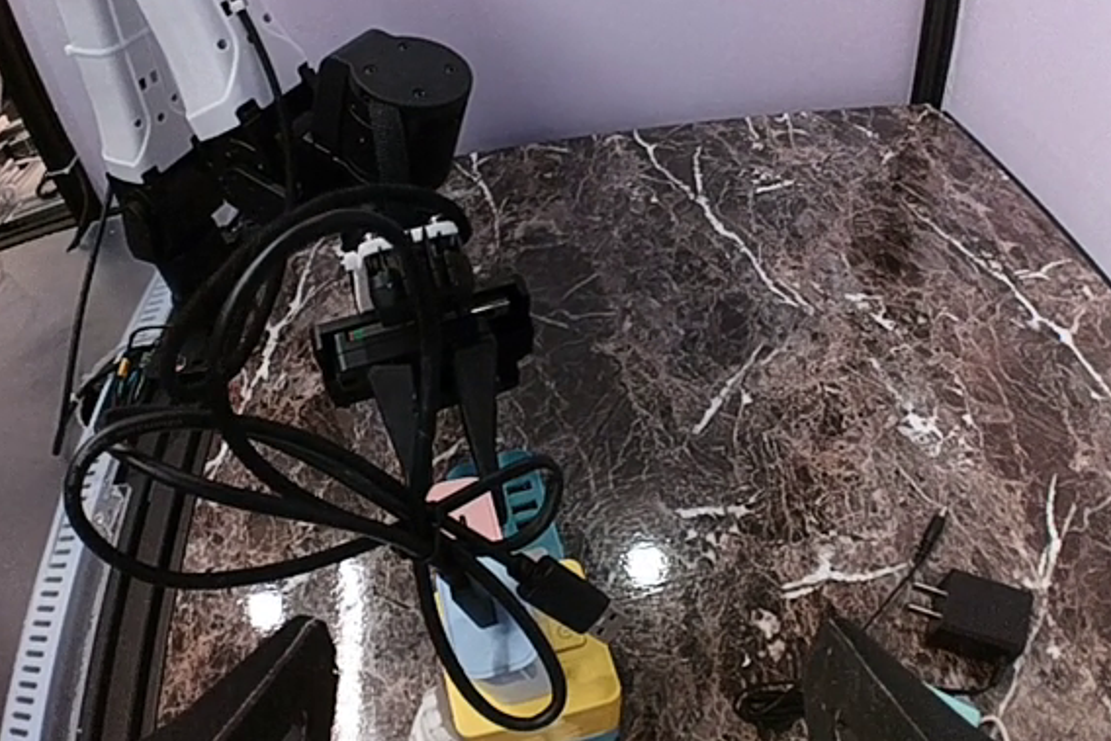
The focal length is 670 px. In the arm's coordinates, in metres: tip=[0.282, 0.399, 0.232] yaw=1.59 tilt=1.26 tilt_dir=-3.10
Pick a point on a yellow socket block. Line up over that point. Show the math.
Yellow socket block: pixel (595, 695)
Where the gripper would land: below the picture
Error right in the picture ≈ -0.003 m
Error up in the picture ≈ 0.029 m
Picture right, in the arm's axes = (cos(yaw), sin(yaw)) = (cos(1.59), sin(1.59)) = (-0.019, 1.000)
Picture up, in the arm's axes = (-sin(yaw), cos(yaw)) = (-1.000, -0.019)
Move = error right × picture right + error up × picture up = -0.003 × (-0.019, 1.000) + 0.029 × (-1.000, -0.019) = (-0.029, -0.004) m
Target = tip + move = (0.282, 0.399) + (-0.029, -0.004) = (0.253, 0.395) m
Length of the move = √((-0.029)² + (-0.004)²) = 0.029 m
Lined up before the move (within 0.02 m)? 0.029 ≥ 0.02, so no
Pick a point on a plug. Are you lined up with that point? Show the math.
Plug: pixel (982, 616)
Where the gripper would land: below the picture
Error right in the picture ≈ 0.180 m
Error up in the picture ≈ 0.058 m
Picture right, in the arm's axes = (cos(yaw), sin(yaw)) = (cos(1.59), sin(1.59)) = (-0.019, 1.000)
Picture up, in the arm's axes = (-sin(yaw), cos(yaw)) = (-1.000, -0.019)
Move = error right × picture right + error up × picture up = 0.180 × (-0.019, 1.000) + 0.058 × (-1.000, -0.019) = (-0.061, 0.179) m
Target = tip + move = (0.282, 0.399) + (-0.061, 0.179) = (0.221, 0.578) m
Length of the move = √((-0.061)² + 0.179²) = 0.189 m
Lined up (within 0.02 m)? 0.189 ≥ 0.02, so no
